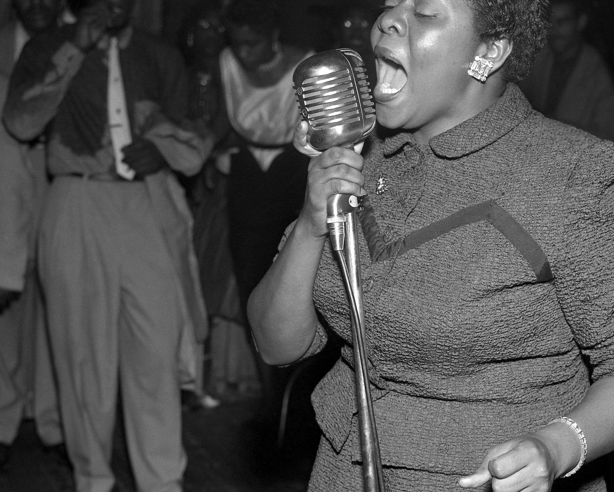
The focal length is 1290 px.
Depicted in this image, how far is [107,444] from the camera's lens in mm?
4993

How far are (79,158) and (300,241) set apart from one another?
3063mm

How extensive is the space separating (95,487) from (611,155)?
3423mm

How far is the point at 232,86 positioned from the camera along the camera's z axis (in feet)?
21.4

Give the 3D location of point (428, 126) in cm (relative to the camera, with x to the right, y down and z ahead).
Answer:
(19, -19, 205)

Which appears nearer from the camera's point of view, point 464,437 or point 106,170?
point 464,437

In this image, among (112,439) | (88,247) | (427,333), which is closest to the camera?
(427,333)

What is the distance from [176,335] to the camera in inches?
195

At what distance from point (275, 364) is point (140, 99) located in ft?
9.63

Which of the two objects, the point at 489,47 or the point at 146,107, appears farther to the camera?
the point at 146,107

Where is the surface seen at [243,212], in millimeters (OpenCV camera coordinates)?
(-312, -165, 6439)

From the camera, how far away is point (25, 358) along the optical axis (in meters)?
6.00

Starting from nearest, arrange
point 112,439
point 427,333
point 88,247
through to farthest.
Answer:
point 427,333 → point 88,247 → point 112,439

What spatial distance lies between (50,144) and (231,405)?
7.38 feet

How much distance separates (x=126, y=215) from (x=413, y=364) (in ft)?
9.91

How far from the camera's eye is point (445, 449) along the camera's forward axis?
1945mm

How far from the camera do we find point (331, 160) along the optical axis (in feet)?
5.80

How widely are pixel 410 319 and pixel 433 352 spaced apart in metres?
0.06

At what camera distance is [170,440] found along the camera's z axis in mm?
4935

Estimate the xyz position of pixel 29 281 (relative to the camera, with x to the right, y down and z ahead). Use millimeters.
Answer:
(-1223, 161, 5796)

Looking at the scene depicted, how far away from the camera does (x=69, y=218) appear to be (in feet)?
15.9

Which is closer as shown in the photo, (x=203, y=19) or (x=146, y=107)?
(x=146, y=107)

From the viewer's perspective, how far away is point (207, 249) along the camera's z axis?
6.88 m
